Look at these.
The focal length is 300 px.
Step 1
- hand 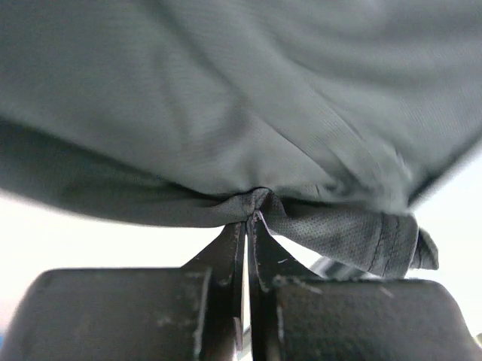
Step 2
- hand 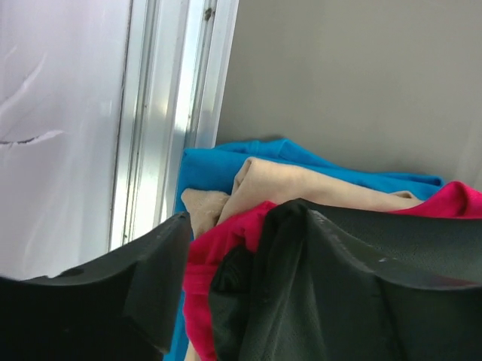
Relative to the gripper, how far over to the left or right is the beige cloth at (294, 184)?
2.9 centimetres to the right
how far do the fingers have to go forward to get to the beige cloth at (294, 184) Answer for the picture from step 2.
3.5 centimetres
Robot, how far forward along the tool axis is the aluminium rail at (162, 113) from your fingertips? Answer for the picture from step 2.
10.2 centimetres
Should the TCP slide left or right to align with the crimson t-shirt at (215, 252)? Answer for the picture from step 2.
left
